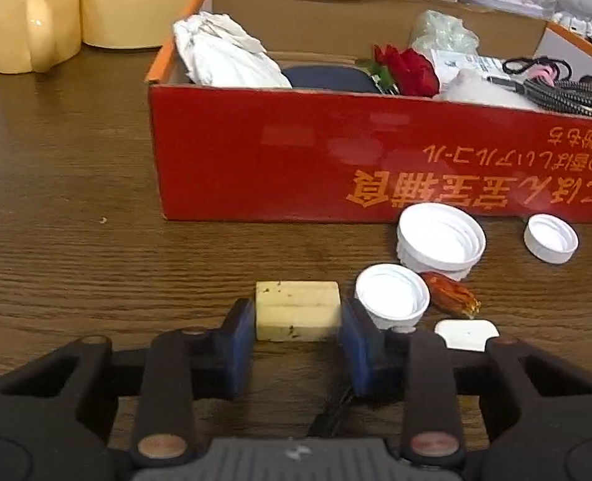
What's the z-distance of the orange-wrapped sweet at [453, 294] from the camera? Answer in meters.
About 0.185 m from the camera.
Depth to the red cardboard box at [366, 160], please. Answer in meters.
Roughly 0.199 m.
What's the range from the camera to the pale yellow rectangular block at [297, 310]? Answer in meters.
Approximately 0.162 m.
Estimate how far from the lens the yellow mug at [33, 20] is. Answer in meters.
Close to 0.295 m.
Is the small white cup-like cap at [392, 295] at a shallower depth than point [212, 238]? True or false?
true
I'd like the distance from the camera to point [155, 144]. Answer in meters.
Its depth is about 0.187 m.
